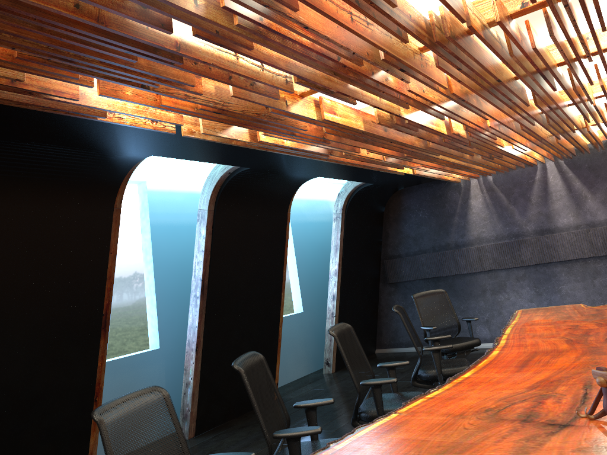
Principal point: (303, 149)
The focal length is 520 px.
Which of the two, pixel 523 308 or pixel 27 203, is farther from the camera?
pixel 523 308

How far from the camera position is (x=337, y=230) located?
30.1 ft

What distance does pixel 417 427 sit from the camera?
9.13 feet

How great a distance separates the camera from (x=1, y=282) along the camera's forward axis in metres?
4.42

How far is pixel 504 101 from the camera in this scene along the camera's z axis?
4.64 m

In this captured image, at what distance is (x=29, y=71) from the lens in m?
2.70

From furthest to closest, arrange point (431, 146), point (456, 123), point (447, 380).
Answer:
point (431, 146), point (456, 123), point (447, 380)

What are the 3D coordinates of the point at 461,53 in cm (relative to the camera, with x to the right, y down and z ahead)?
(105, -64, 347)

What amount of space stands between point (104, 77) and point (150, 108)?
2.60ft

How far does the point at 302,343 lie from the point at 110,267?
490cm

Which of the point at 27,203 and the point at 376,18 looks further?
the point at 27,203

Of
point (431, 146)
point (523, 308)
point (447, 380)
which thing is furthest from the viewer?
point (523, 308)

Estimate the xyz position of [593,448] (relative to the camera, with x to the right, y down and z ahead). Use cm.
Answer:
(121, 125, 217)

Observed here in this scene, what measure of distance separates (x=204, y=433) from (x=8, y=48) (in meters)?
5.58

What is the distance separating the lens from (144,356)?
6556 mm

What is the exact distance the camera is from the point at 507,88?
4240 millimetres

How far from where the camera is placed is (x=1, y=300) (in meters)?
4.42

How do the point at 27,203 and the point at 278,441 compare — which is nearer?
the point at 278,441

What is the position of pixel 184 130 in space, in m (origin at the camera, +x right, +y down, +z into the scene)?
(-0.96, -0.15, 4.20)

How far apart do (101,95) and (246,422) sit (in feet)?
16.9

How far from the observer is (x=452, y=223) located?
969 cm

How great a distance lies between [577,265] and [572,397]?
20.8ft

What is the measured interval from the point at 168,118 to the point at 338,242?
19.2 feet
